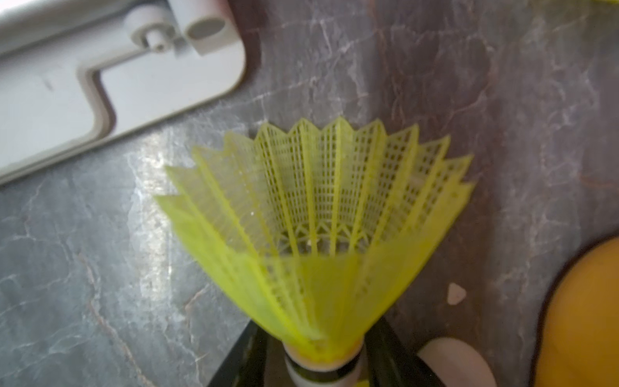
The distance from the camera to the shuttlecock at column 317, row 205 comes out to 9.3 centimeters.
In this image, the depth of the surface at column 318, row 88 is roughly 8.8 centimeters.
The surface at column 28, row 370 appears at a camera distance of 9.4 centimeters.
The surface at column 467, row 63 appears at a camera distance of 9.2 centimeters.
